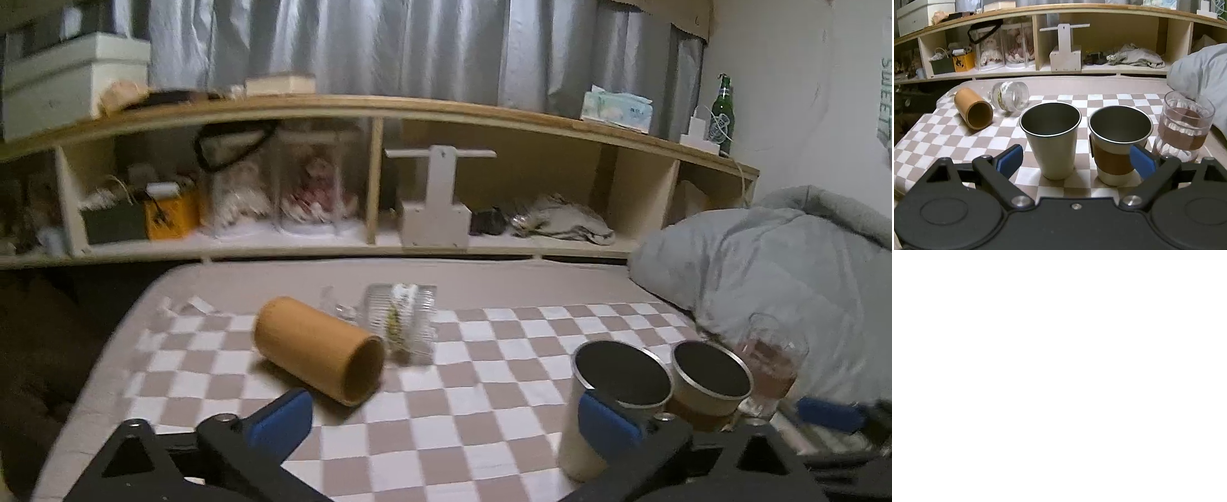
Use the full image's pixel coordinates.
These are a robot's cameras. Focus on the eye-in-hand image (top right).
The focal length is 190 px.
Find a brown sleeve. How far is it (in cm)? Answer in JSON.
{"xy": [1112, 162], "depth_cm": 22.9}
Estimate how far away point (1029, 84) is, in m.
0.696
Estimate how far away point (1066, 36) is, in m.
0.734
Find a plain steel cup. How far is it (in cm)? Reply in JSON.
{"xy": [1052, 139], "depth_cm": 22.2}
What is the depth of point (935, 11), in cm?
71.1
